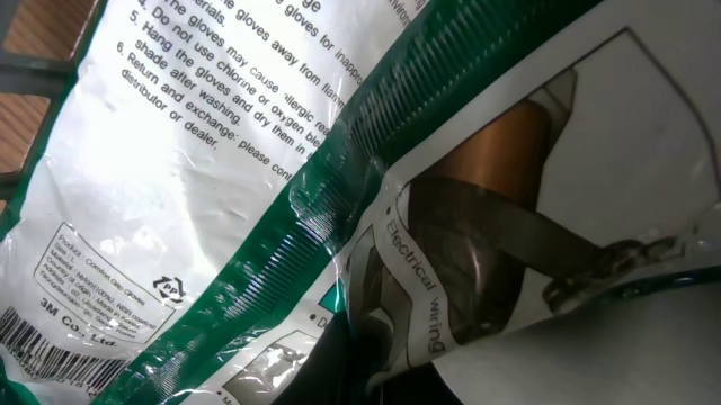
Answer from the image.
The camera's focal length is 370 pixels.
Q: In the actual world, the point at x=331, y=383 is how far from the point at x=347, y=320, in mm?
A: Somewhere around 27 mm.
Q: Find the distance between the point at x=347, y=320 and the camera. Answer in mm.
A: Somewhere near 90 mm.
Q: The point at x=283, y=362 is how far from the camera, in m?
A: It's about 0.134 m away.
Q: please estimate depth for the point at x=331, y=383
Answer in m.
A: I'd estimate 0.063 m.
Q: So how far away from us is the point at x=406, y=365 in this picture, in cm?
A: It's roughly 6.5 cm from the lens.
